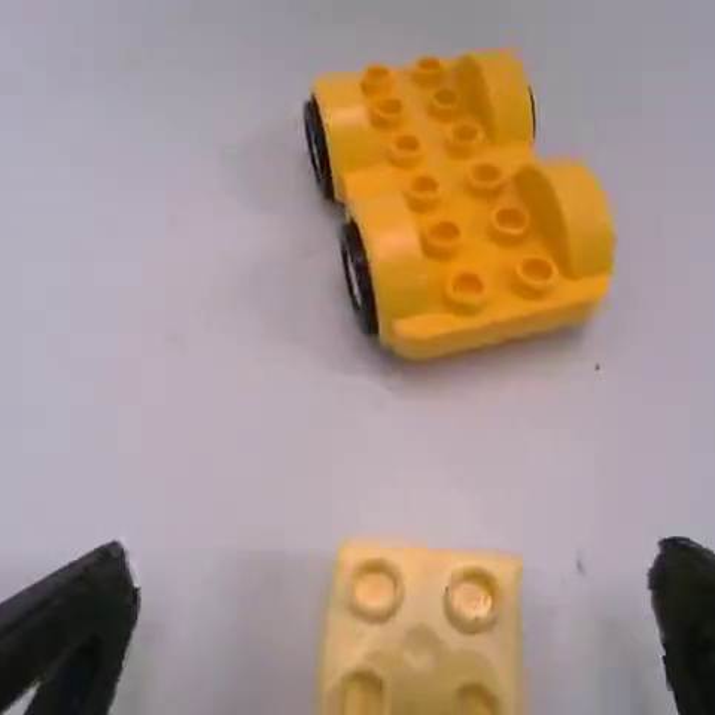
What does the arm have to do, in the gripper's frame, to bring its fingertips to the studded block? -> Right 0.003 m; down 0.007 m; back 0.008 m
